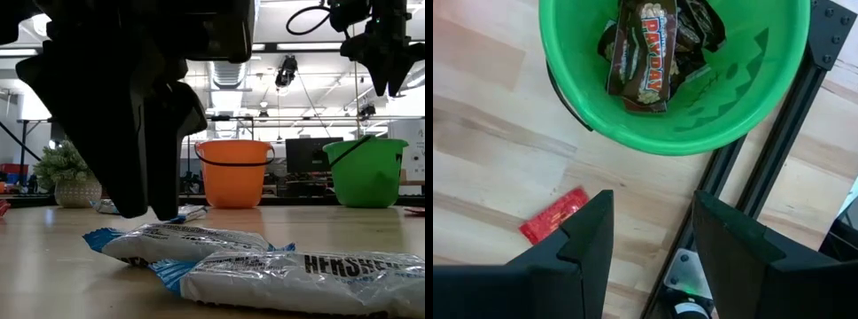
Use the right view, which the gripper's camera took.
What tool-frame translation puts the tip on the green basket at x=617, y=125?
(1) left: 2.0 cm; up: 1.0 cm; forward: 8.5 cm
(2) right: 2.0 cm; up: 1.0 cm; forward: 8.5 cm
(1) left: 2.0 cm; up: 1.0 cm; forward: 8.5 cm
